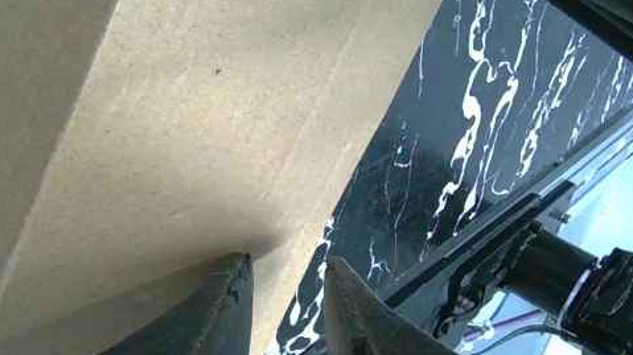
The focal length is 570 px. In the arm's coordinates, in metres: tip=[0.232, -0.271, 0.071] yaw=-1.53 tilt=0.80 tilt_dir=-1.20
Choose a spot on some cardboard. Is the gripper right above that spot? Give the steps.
Cardboard: at (200, 9)
Going straight down, the gripper lands at: (270, 254)
Offset right in the image ≈ -0.017 m
Offset up in the image ≈ 0.070 m
Image right, in the arm's axes = (cos(yaw), sin(yaw)) = (cos(-1.53), sin(-1.53)) = (0.041, -0.999)
Image up, in the arm's axes = (-sin(yaw), cos(yaw)) = (0.999, 0.041)
Move = offset right × image right + offset up × image up = -0.017 × (0.041, -0.999) + 0.070 × (0.999, 0.041) = (0.069, 0.020) m
Target = tip + move = (0.232, -0.271) + (0.069, 0.020) = (0.301, -0.251) m
Length of the move = √(0.069² + 0.020²) = 0.072 m
Lined up (within 0.02 m)? 0.072 ≥ 0.02, so no
